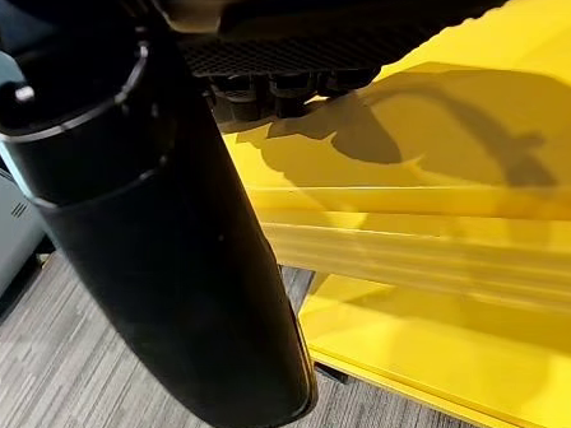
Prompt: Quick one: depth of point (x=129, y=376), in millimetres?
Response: 1047 millimetres

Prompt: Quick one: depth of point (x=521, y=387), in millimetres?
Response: 419 millimetres

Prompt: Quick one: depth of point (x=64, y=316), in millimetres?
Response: 1442 millimetres

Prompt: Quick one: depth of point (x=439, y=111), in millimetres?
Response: 162 millimetres

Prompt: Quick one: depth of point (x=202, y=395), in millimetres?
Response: 85 millimetres

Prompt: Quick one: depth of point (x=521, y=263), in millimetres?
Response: 130 millimetres

